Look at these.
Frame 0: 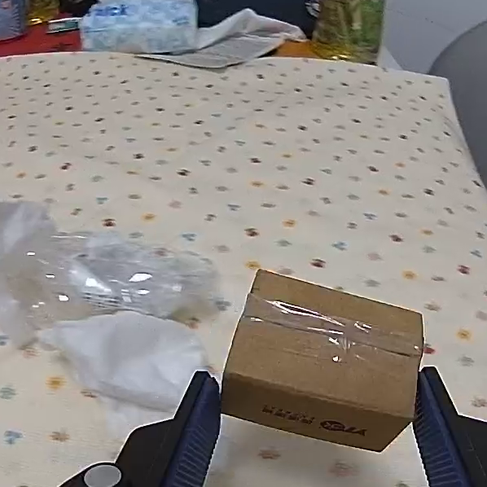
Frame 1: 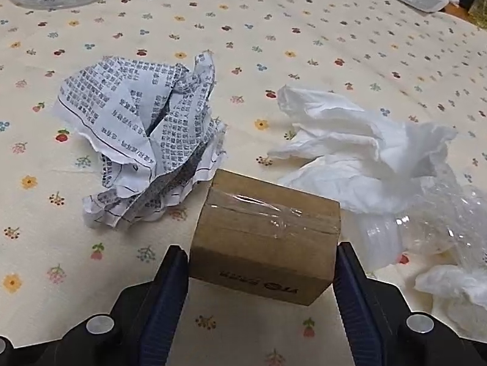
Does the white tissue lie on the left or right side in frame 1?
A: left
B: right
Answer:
B
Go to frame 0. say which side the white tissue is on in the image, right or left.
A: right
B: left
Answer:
B
